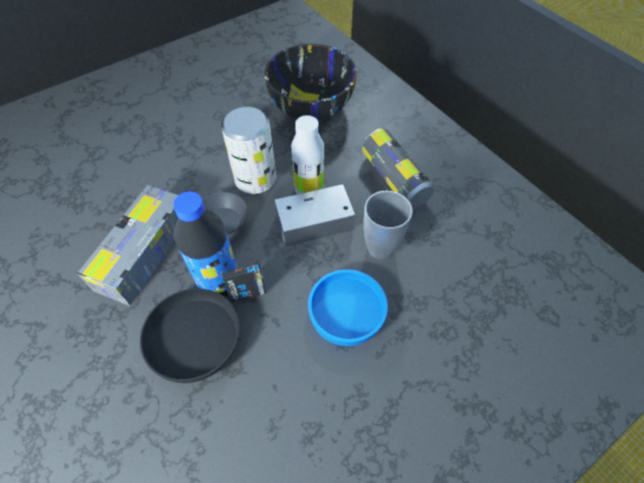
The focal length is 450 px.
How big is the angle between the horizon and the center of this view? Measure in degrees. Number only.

57

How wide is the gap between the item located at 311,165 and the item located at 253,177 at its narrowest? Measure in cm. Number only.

3.2

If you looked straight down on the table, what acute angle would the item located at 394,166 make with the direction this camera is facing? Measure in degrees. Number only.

27

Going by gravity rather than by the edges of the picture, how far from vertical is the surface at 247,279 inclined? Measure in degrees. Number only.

0

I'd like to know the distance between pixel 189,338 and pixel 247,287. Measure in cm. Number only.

9.6

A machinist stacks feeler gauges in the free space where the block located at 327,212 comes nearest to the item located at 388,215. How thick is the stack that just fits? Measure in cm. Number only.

2.3

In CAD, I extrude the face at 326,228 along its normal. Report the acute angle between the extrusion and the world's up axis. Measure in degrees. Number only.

90

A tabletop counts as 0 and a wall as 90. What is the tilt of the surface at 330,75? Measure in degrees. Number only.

59

